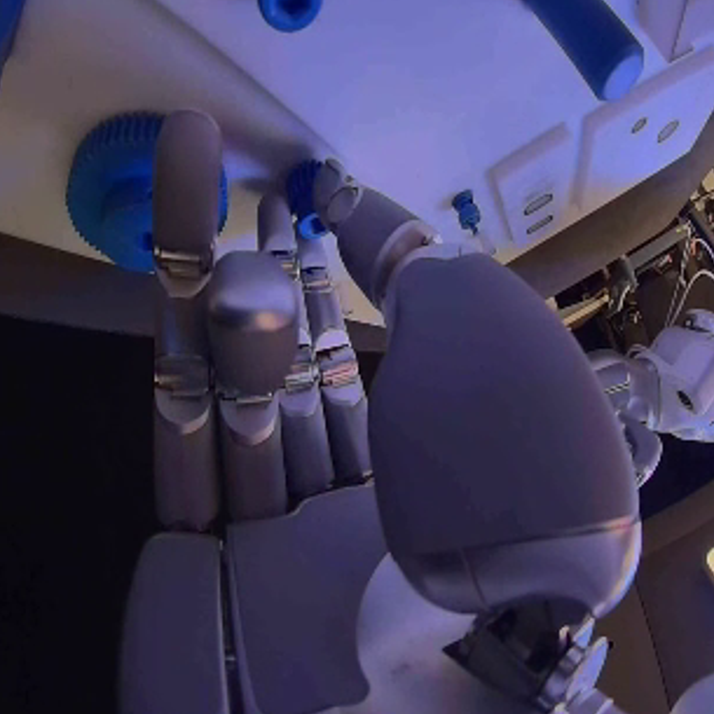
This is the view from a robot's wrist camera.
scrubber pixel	no scrubber in view
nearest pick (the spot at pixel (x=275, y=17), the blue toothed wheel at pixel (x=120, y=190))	the spot at pixel (x=275, y=17)
